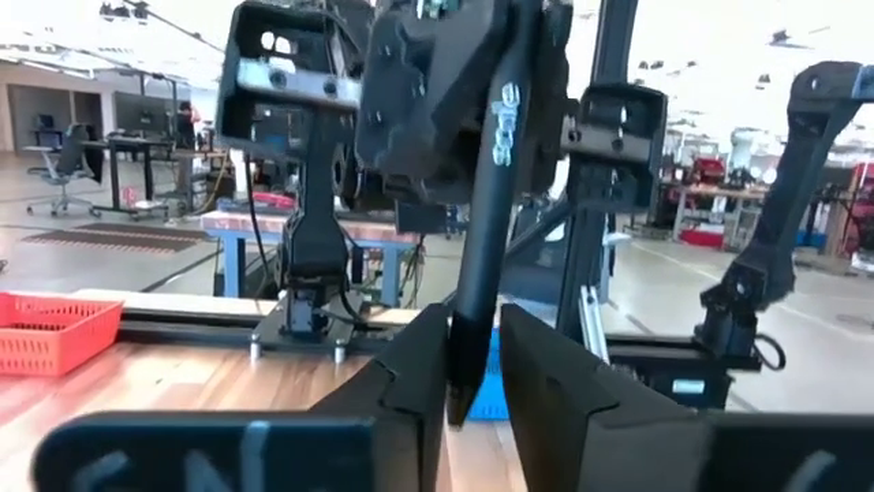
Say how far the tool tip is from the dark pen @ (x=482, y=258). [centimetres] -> 2.0 centimeters
